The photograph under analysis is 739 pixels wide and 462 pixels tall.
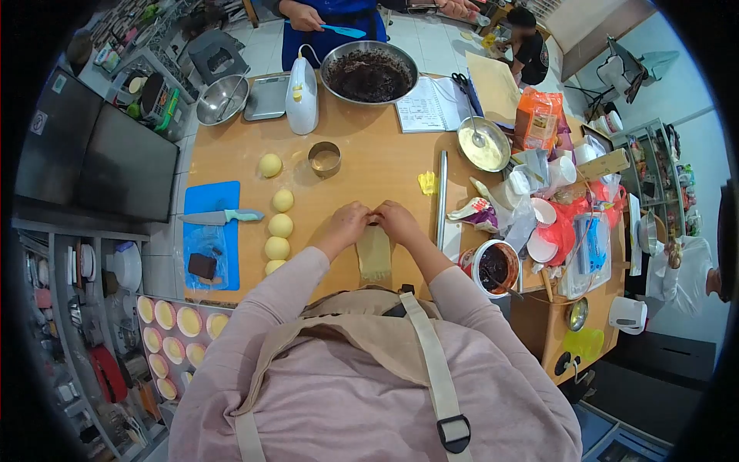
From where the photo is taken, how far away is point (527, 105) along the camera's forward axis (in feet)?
1.60

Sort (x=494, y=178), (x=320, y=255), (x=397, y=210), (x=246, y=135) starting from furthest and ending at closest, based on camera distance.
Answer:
(x=494, y=178)
(x=246, y=135)
(x=397, y=210)
(x=320, y=255)

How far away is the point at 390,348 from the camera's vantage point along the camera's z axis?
224 mm

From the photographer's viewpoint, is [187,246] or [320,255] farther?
[187,246]

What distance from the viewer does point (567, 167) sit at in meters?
0.53

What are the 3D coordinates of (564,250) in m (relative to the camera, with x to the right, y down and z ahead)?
(0.585, 0.032, 0.556)

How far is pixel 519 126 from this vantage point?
21.83 inches

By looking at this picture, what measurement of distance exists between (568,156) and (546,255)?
1.144 ft

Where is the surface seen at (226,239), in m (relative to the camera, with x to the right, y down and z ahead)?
(-0.391, 0.000, 0.539)

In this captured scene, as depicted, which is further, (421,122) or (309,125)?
(421,122)

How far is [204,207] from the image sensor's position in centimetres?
54.0

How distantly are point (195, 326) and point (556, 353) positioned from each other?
48.52 inches

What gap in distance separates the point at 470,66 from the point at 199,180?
36.60 inches

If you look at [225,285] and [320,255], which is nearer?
[320,255]

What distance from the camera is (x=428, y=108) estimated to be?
2.036 ft

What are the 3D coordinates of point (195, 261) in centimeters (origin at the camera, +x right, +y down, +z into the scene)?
(-47.2, 5.8, 48.8)

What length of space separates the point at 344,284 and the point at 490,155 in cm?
54.6

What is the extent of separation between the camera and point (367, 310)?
1.240 ft

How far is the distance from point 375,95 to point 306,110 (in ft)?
0.65

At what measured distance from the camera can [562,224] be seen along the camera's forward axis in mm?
504

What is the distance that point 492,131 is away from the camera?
587 millimetres

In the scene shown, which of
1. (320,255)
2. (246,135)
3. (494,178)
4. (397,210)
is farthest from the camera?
(494,178)

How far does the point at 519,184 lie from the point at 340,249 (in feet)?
1.55
